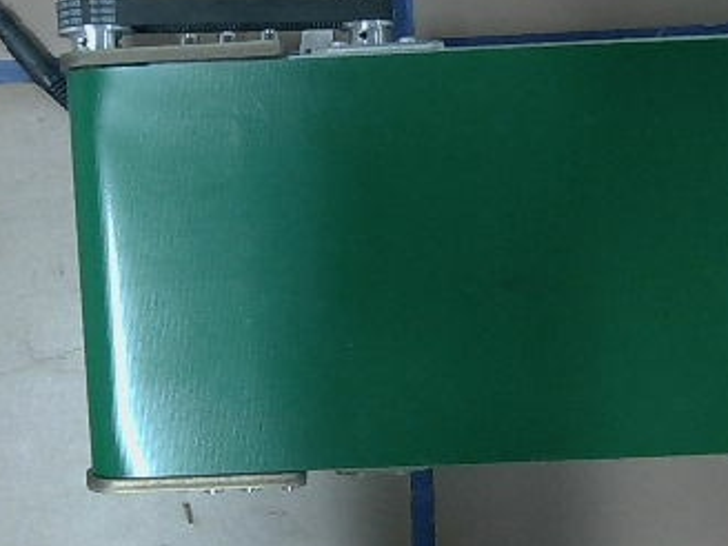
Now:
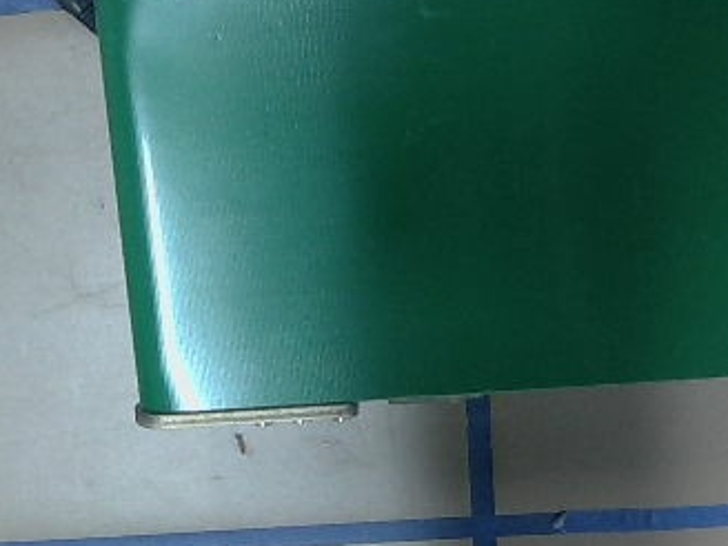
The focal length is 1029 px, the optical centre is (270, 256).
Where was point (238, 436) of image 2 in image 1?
[186, 504]
